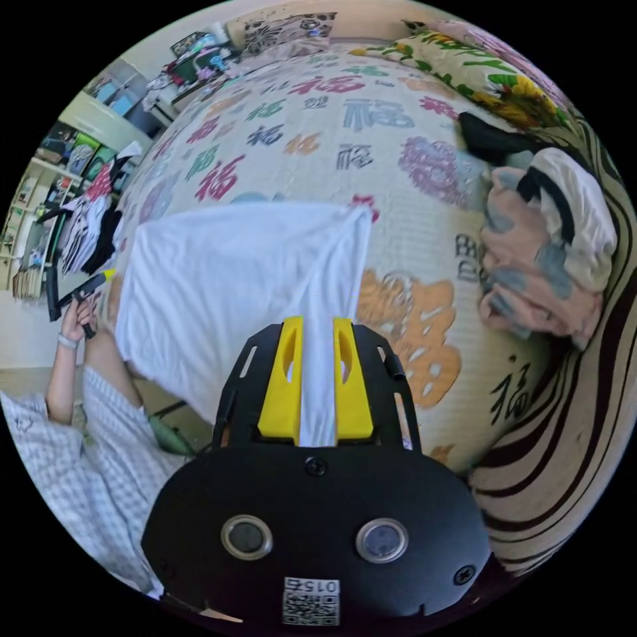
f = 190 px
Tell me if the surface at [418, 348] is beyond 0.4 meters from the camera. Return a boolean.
false
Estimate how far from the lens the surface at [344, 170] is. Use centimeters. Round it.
It's about 23 centimeters away.
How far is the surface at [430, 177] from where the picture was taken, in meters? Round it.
0.21 meters from the camera.
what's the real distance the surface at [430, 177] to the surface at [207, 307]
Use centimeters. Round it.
They're about 41 centimeters apart.
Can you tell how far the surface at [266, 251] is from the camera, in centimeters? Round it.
It's about 24 centimeters away.
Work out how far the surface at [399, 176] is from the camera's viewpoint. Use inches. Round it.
The depth is 9 inches.
